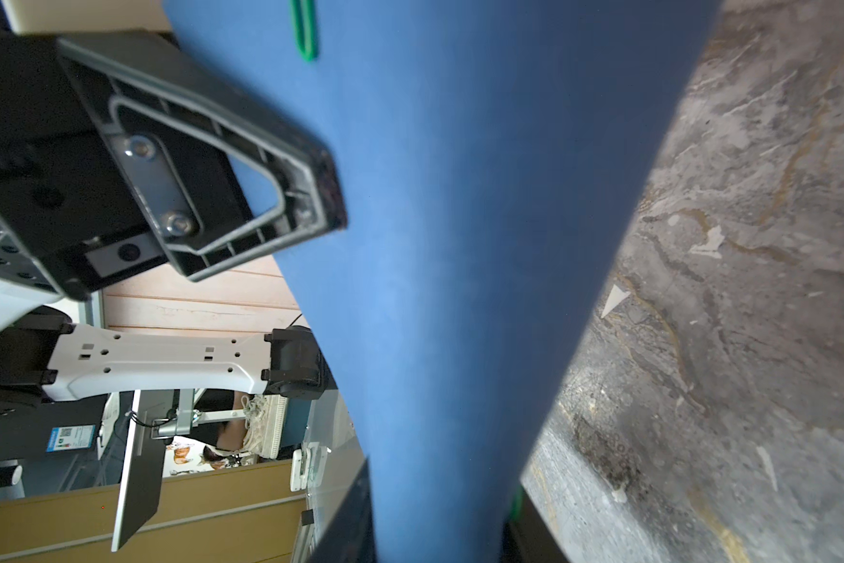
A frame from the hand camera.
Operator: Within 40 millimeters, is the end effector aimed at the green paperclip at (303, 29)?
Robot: Nope
